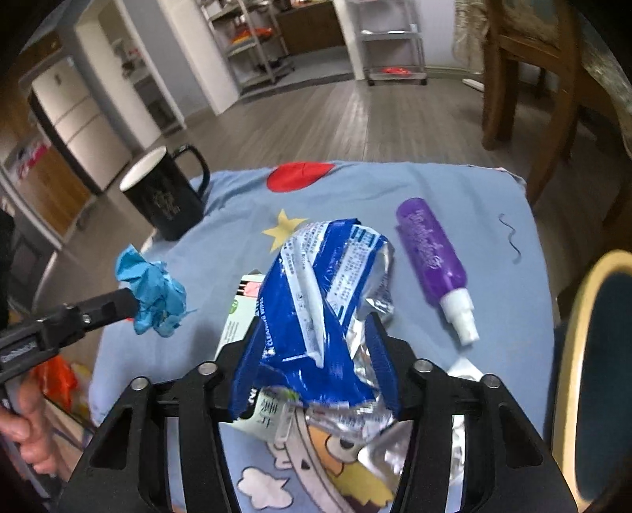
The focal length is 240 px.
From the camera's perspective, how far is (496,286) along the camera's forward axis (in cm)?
15.5

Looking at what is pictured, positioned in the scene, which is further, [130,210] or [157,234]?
[130,210]

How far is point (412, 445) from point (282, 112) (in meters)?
1.401

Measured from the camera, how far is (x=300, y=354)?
12.3 centimetres

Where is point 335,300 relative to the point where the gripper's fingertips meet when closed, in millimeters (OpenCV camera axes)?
(11, -12, 20)

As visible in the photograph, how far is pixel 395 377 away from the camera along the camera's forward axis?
0.239ft

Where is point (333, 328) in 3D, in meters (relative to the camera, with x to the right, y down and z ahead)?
(0.009, 0.037, 0.129)

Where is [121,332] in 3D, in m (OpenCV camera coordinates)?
(-0.260, 0.096, 0.236)

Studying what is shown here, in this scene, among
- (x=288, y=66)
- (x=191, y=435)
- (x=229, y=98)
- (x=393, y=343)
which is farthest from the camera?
(x=288, y=66)

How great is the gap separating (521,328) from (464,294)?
2.46 inches

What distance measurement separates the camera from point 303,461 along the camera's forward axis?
0.424ft

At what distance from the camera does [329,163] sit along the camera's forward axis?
0.967ft

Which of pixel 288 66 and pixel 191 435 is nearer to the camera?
pixel 191 435

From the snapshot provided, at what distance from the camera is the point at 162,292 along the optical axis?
0.436 ft

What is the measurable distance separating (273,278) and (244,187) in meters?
0.189

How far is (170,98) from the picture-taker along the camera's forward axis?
1459 millimetres

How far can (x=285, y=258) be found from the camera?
0.166 metres

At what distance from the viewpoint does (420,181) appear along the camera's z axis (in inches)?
9.41

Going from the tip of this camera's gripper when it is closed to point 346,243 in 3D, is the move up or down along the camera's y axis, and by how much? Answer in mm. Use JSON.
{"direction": "up", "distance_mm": 48}

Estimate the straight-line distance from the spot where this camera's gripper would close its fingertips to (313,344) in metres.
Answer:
0.010

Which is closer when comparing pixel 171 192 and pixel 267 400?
pixel 267 400

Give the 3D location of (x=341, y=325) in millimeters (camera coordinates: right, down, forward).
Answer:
(15, 39, 141)

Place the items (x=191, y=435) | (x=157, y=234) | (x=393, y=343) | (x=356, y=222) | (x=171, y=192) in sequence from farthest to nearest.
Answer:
(x=157, y=234)
(x=171, y=192)
(x=356, y=222)
(x=393, y=343)
(x=191, y=435)

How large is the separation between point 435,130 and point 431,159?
0.199m

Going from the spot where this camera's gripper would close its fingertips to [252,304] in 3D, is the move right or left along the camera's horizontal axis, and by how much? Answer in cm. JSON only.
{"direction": "left", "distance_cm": 5.4}

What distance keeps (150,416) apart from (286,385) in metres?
0.079

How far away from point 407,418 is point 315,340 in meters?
0.070
